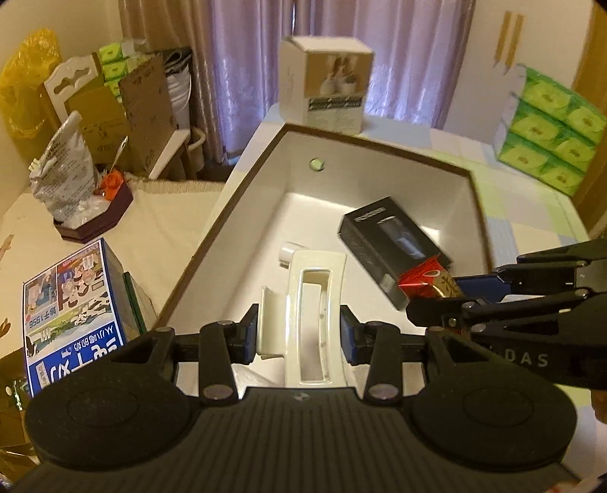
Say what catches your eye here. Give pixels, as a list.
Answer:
- cream hair clip (315, 315)

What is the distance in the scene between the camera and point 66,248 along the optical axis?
0.629m

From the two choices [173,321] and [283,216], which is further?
[283,216]

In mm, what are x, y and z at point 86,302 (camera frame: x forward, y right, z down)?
(326, -321, 85)

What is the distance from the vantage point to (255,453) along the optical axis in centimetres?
4.3

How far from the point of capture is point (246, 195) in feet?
0.864

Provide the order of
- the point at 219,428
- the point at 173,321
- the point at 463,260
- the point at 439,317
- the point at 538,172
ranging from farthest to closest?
the point at 538,172
the point at 463,260
the point at 173,321
the point at 439,317
the point at 219,428

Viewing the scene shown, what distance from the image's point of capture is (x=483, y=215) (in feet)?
0.803

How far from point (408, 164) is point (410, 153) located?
1.5cm

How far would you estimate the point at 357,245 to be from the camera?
31.4cm

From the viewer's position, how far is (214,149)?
1459 mm

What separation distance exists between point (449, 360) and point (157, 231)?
2.485ft

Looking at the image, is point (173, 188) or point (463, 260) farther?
point (173, 188)

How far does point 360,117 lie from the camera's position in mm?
461

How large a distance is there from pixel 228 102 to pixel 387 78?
30.50 inches

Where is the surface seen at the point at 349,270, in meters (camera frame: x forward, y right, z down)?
(0.322, 0.053, 0.029)

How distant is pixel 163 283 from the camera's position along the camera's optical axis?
0.596 metres

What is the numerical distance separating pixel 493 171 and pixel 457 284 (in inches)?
18.21
